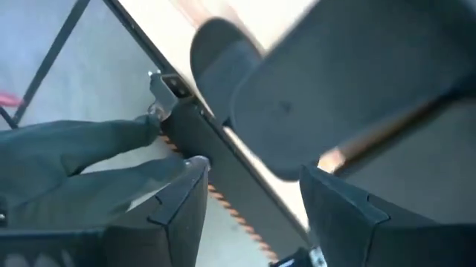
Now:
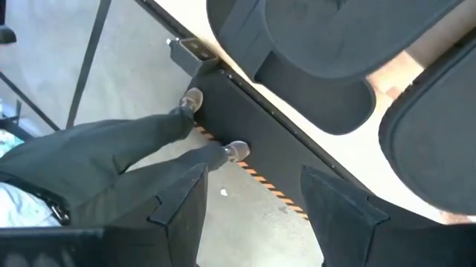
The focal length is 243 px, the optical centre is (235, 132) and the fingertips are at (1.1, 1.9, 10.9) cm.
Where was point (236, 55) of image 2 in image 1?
[209, 102]
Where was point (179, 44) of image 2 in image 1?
[160, 79]
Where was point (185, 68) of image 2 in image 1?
[161, 102]
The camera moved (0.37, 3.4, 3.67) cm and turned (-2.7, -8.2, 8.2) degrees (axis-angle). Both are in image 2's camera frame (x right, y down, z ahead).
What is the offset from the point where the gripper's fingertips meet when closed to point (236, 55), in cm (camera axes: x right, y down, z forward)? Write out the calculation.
Same point in image 1: (209, 102)
Lens distortion: small
Corrected for the turn = (209, 102) rotated by (2.7, 8.2, -8.2) degrees = (239, 92)
Shift in y = 92 - 55 = 37 px
Pixels from centre = 92 - 132 = -40 px
Depth = (focal length * move down - pixels from centre * move ahead) / shift = (243 * 3.4 - (-40) * 3.67) / 37 = (826.2 - (-146.8)) / 37 = 973 / 37 = 26.3 cm
Right of the camera = (x - centre x) * depth / focal length = (236 - 235) * 26.3 / 243 = 0.1 cm
Down from the camera = (y - centre y) * depth / focal length = (55 - 132) * 26.3 / 243 = -8.3 cm
From the fingertips = (right, down, depth) - fingertips = (0.1, -8.3, 26.3) - (1.1, 1.9, 10.9) = (-1.0, -10.2, 15.4) cm
Would the fingertips close on that exact spot? no
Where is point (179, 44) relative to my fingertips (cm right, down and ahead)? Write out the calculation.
Same point in image 1: (160, 79)
Lens distortion: small
Corrected for the turn = (160, 79) rotated by (2.7, 8.2, -8.2) degrees = (189, 78)
Shift in y = 78 - 44 = 34 px
Pixels from centre = 78 - 132 = -54 px
Depth = (focal length * move down - pixels from centre * move ahead) / shift = (243 * 3.4 - (-54) * 3.67) / 34 = (826.2 - (-198.18)) / 34 = 1024.38 / 34 = 30.1 cm
Right of the camera = (x - centre x) * depth / focal length = (179 - 235) * 30.1 / 243 = -6.9 cm
Down from the camera = (y - centre y) * depth / focal length = (44 - 132) * 30.1 / 243 = -10.9 cm
From the fingertips = (right, down, depth) - fingertips = (-6.9, -10.9, 30.1) - (1.1, 1.9, 10.9) = (-8.0, -12.8, 19.2) cm
Would the fingertips close on that exact spot? no
